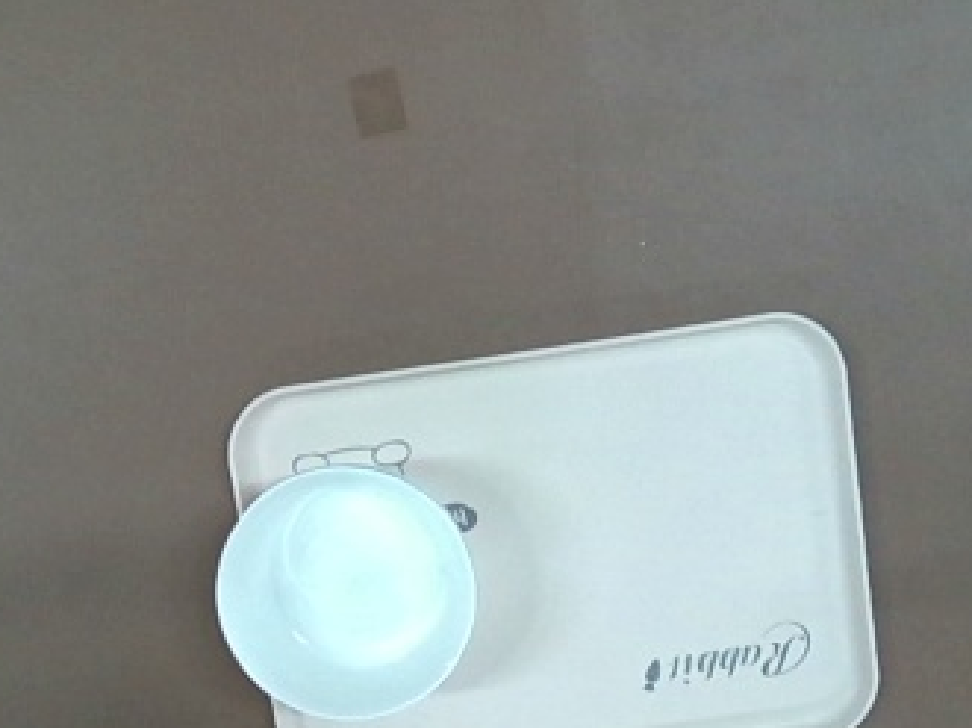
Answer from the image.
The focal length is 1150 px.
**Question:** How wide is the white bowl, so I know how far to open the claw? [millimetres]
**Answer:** Approximately 119 millimetres.

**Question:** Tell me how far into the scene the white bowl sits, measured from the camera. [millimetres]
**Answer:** Approximately 563 millimetres.

